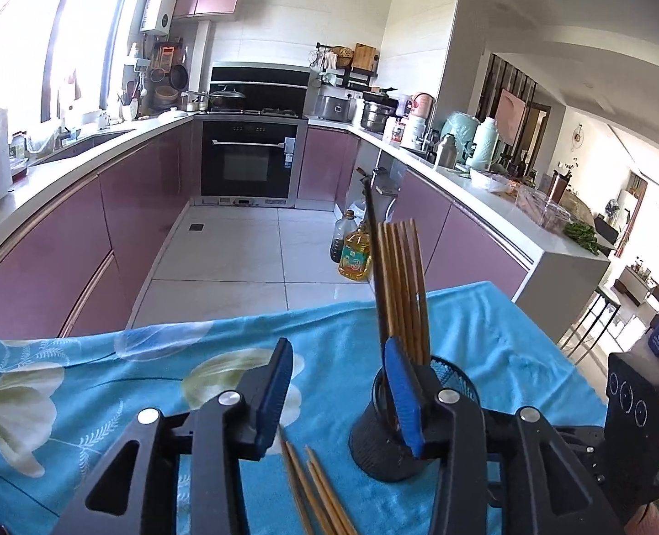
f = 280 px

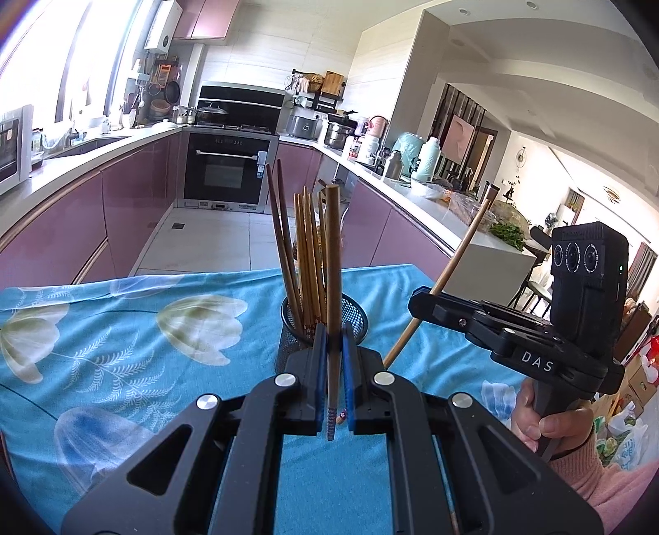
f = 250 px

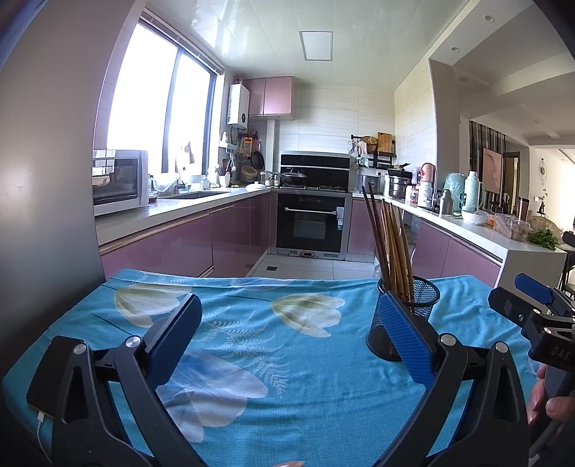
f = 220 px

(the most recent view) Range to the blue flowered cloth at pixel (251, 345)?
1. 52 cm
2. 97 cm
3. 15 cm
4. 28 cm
4
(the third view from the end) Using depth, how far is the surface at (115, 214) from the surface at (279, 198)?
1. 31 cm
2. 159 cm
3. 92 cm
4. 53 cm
2
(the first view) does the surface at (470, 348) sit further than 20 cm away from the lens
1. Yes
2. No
1
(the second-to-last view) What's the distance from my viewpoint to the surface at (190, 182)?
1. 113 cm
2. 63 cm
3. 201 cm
3
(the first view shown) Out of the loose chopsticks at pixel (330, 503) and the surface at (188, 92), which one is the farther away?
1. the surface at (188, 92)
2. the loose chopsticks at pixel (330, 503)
1
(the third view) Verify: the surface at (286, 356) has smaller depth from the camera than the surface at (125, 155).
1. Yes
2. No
1
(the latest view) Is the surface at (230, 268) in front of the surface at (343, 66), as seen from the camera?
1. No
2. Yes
2
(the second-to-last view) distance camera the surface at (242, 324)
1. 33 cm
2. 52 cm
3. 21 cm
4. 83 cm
1
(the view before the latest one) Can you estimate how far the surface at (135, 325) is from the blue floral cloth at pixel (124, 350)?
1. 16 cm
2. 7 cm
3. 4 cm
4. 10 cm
3
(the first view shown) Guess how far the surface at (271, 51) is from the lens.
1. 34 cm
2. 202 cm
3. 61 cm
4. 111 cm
2
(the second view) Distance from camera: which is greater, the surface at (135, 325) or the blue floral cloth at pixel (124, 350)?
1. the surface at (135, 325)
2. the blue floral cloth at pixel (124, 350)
1
